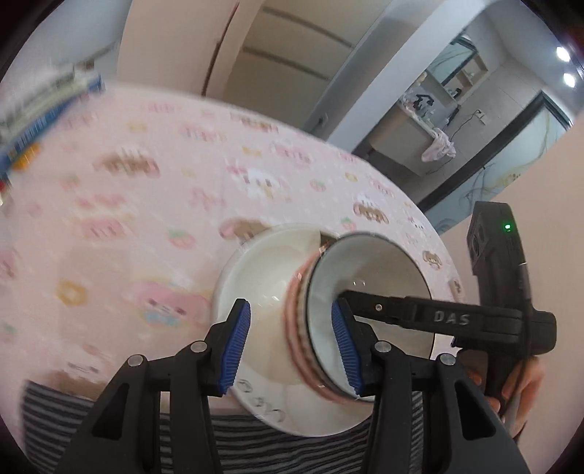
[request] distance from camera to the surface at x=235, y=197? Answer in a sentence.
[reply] The camera is separated from the surface at x=235, y=197 by 27.9cm.
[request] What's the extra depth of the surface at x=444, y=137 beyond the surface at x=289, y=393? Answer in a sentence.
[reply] The extra depth of the surface at x=444, y=137 over the surface at x=289, y=393 is 120.3cm.
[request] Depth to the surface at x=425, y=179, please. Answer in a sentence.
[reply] The camera is separated from the surface at x=425, y=179 by 194.9cm.
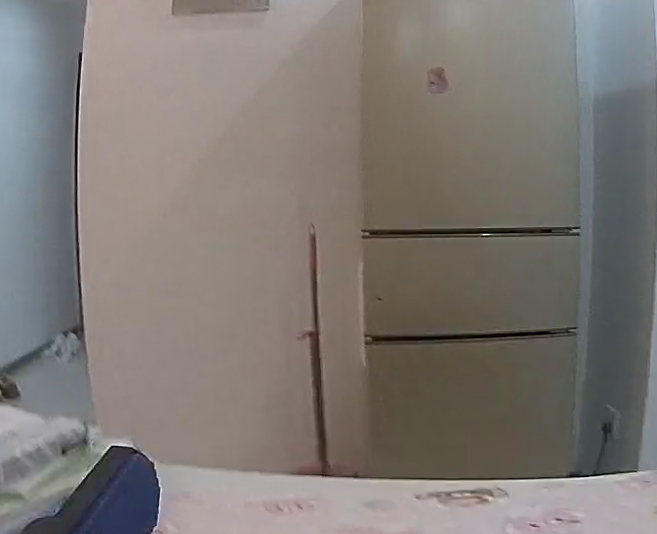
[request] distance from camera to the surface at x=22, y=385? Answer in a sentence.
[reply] The camera is separated from the surface at x=22, y=385 by 327.1cm.
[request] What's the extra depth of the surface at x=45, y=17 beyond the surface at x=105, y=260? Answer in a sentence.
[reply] The extra depth of the surface at x=45, y=17 over the surface at x=105, y=260 is 162.2cm.
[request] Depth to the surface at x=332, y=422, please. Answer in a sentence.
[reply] The camera is separated from the surface at x=332, y=422 by 181.2cm.
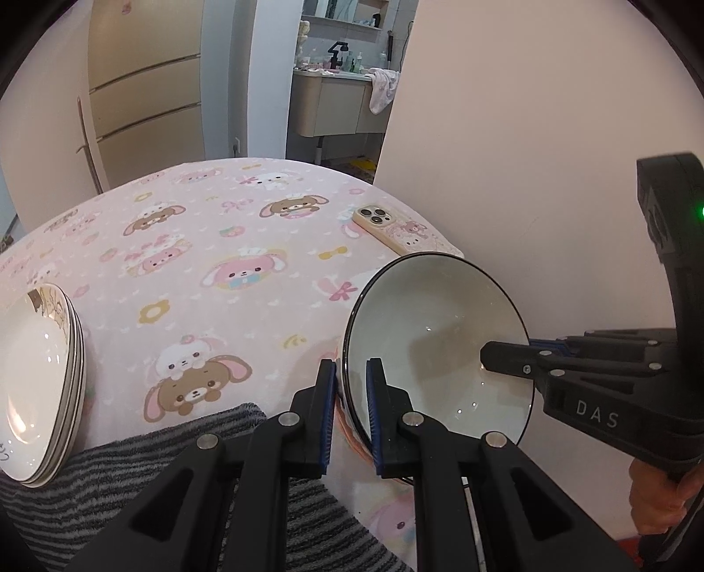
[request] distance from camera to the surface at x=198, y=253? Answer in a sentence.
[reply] The camera is separated from the surface at x=198, y=253 by 26.8cm.
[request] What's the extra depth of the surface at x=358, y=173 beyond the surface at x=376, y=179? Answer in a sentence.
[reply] The extra depth of the surface at x=358, y=173 over the surface at x=376, y=179 is 145.4cm.
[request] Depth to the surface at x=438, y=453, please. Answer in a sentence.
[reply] The camera is separated from the surface at x=438, y=453 by 6.1cm.
